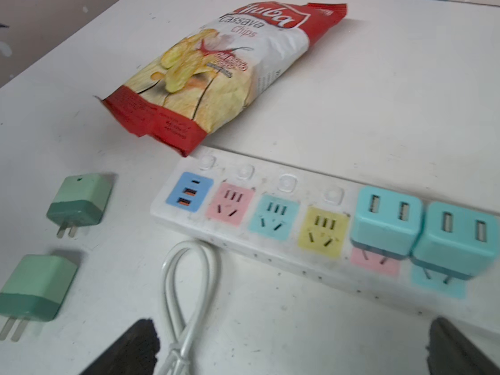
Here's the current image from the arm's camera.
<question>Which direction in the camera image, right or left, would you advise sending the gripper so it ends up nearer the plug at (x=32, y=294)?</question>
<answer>left</answer>
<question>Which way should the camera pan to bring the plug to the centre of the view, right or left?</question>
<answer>left</answer>
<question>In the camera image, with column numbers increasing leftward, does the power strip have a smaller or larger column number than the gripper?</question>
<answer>larger</answer>
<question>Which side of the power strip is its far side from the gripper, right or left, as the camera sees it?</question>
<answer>left</answer>
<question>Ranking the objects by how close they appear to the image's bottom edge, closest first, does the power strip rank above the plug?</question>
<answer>no</answer>
